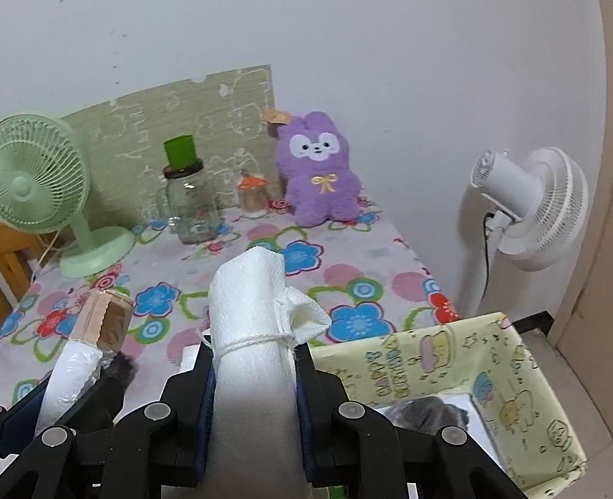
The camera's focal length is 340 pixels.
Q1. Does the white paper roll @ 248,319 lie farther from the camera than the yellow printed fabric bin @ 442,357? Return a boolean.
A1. False

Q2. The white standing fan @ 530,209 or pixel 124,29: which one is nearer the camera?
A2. Pixel 124,29

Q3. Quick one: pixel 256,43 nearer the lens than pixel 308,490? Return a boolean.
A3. False

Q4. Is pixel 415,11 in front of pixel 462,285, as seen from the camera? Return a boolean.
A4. True

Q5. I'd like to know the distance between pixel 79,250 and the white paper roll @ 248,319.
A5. Approximately 639 millimetres

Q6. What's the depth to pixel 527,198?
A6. Approximately 599 millimetres

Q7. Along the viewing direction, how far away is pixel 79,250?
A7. Approximately 562 millimetres

